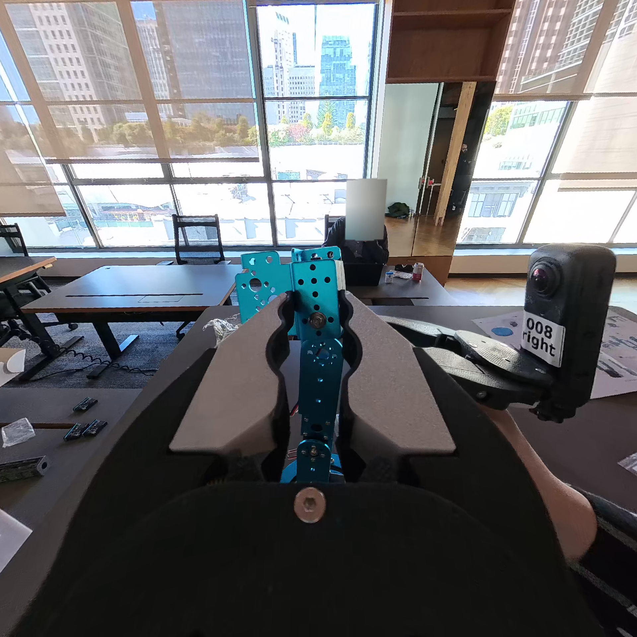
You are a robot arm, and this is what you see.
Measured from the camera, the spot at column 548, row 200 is 3389 mm away.
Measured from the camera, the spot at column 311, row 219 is 3542 mm away.
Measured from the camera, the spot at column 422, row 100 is 2405 mm away.
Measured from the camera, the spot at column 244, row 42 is 2646 mm away.
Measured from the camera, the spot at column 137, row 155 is 3167 mm away.
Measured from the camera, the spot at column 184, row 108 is 2935 mm away.
